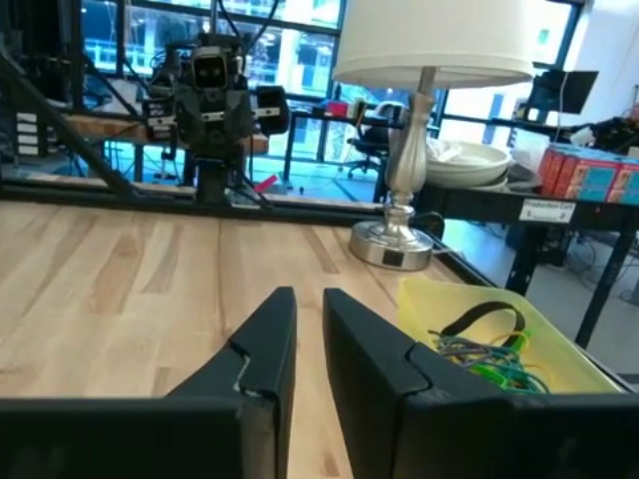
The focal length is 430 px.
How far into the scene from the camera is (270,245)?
659 mm

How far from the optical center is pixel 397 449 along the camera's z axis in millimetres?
63

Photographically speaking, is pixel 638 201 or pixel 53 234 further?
pixel 638 201

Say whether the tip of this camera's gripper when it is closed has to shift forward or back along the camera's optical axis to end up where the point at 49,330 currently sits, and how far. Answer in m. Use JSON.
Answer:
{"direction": "forward", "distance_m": 0.260}

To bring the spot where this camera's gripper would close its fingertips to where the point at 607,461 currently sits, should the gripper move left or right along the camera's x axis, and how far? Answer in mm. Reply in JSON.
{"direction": "right", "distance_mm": 24}

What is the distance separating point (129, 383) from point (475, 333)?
1.111 ft

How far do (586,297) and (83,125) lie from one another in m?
2.986

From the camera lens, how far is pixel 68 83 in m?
1.996

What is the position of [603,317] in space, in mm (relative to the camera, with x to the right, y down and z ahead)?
(1664, 459, 2706)

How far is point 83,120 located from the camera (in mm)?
1553

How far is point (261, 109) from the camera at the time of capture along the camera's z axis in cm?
55.9

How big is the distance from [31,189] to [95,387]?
1.647 feet

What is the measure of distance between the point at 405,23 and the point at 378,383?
20.26 inches

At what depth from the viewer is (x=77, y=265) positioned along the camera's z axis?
1.621ft

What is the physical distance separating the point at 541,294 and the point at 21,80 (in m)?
2.892

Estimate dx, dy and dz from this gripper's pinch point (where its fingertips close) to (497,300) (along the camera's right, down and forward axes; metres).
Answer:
(0.179, 0.043, 0.348)

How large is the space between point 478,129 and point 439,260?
14.799ft

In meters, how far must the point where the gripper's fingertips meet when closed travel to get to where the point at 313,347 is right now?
0.324

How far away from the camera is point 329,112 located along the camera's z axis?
178.50 inches

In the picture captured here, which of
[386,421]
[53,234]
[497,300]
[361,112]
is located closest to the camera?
[386,421]

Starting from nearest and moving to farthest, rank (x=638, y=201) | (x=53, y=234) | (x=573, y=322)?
(x=53, y=234)
(x=638, y=201)
(x=573, y=322)

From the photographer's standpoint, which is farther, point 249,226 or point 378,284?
point 249,226

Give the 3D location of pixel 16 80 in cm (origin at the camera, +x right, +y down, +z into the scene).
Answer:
(-46.3, -24.4, 61.4)

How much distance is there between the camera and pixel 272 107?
560 millimetres

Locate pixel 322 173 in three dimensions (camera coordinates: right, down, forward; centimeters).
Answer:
(2.5, -70.6, 467.5)

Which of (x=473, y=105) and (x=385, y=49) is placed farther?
(x=473, y=105)

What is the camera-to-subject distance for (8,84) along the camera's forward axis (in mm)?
627
